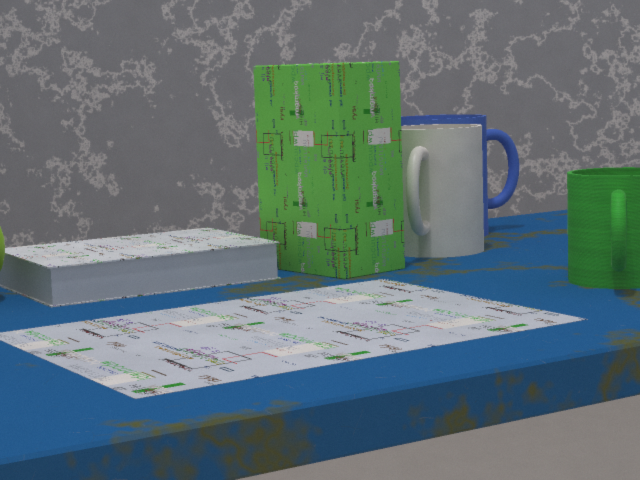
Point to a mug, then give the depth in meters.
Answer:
(442, 190), 1.096 meters

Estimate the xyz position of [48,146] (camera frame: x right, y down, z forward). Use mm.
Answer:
(-938, -323, 4800)

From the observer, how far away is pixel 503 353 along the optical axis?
2.446ft

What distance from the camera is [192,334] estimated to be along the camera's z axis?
826 millimetres

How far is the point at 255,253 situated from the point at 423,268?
0.131m

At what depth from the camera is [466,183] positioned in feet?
3.617

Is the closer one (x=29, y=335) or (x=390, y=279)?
(x=29, y=335)

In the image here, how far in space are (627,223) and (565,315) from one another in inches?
4.47

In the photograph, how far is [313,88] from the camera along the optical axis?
1.012 meters

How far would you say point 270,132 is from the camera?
105.6 cm

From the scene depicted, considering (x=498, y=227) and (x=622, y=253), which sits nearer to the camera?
(x=622, y=253)

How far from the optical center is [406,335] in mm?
801

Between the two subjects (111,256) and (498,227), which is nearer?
(111,256)

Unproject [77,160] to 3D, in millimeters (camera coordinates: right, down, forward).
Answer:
(-835, -274, 4784)

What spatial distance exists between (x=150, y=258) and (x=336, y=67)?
189 millimetres

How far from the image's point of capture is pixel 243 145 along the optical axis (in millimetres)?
4651

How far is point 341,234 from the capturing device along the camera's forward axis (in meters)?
1.007

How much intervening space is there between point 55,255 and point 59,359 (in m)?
0.232
